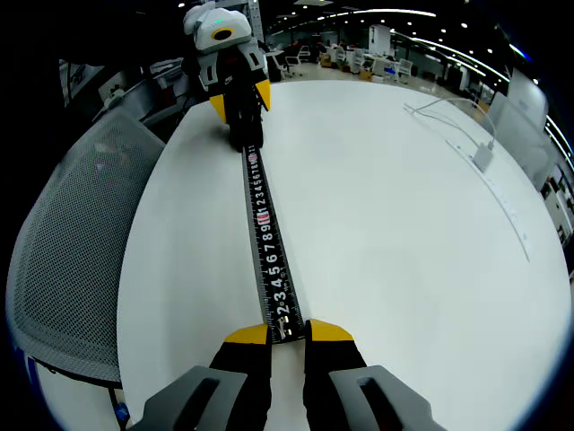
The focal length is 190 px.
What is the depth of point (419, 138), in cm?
23.9
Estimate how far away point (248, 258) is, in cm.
15.7
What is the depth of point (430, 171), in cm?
19.7
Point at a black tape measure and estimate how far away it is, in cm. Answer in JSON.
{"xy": [278, 296], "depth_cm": 12.2}
